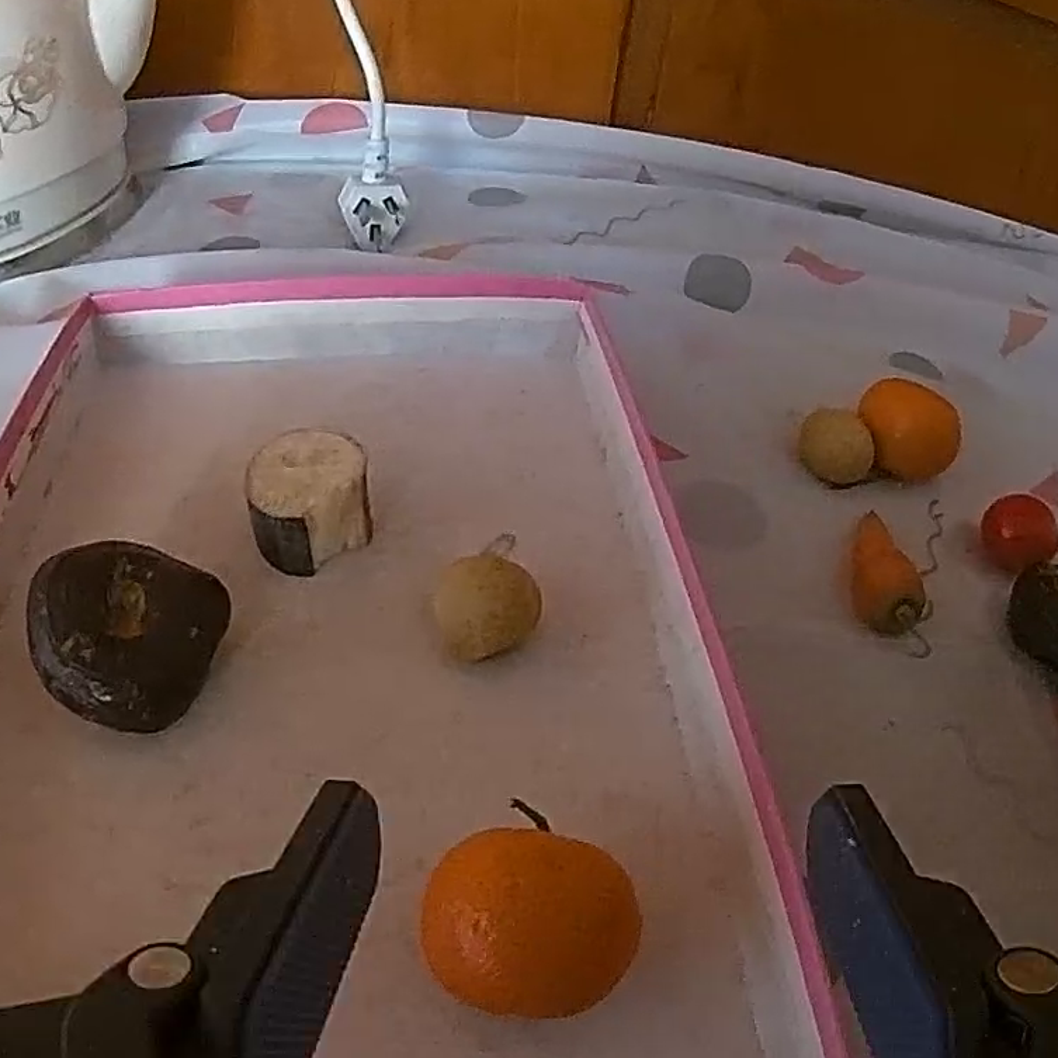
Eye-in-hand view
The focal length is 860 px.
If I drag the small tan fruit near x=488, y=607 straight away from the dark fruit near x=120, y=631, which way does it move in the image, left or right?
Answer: Right.
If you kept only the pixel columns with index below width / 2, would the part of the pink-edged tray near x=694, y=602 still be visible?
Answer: No.
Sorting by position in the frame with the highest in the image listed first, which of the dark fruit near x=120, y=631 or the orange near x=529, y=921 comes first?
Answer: The dark fruit.
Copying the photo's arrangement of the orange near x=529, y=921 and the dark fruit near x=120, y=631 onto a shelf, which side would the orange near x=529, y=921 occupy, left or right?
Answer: Right.
